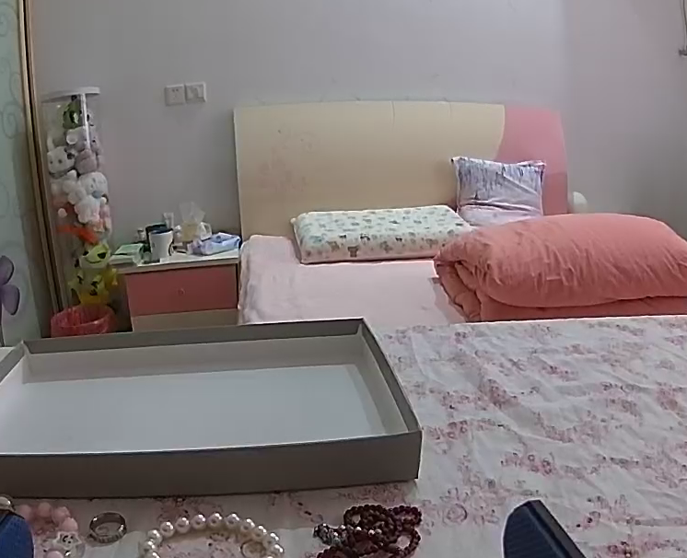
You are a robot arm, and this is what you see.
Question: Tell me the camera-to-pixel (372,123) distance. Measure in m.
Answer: 2.35 metres

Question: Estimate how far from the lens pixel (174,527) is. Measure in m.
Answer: 0.28 metres

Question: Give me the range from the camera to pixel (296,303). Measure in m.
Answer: 1.62 metres

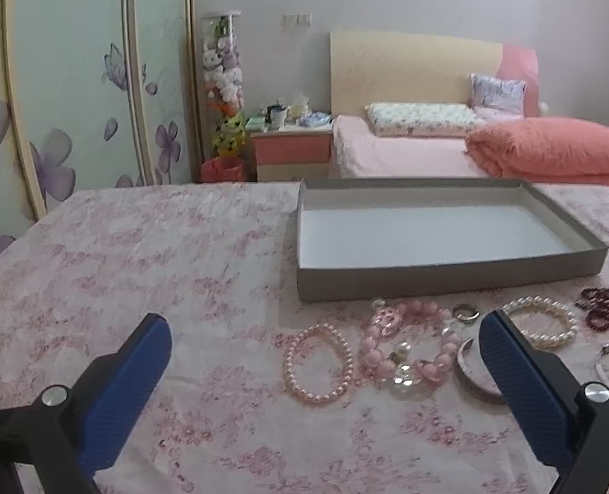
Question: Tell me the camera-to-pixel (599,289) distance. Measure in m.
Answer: 0.28 metres

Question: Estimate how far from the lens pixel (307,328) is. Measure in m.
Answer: 0.28 metres

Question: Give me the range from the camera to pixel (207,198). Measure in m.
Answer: 0.52 metres

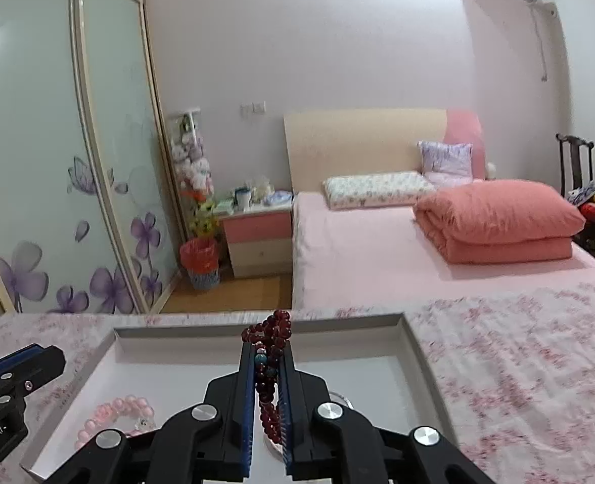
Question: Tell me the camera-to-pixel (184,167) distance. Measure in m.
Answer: 1.97 metres

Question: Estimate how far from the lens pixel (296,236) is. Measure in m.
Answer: 1.56 metres

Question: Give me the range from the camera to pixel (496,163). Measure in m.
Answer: 2.11 metres

